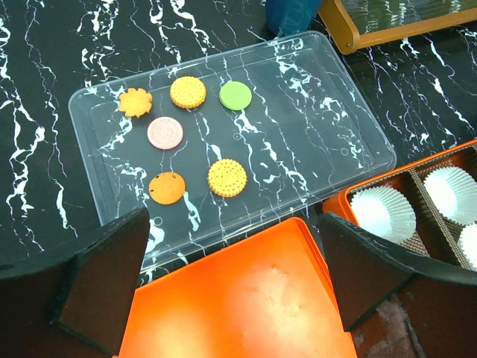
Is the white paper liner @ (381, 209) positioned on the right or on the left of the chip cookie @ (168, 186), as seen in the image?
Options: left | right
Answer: right
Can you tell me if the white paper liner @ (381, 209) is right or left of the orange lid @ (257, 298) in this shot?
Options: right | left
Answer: right
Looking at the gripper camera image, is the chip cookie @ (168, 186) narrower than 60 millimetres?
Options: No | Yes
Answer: Yes
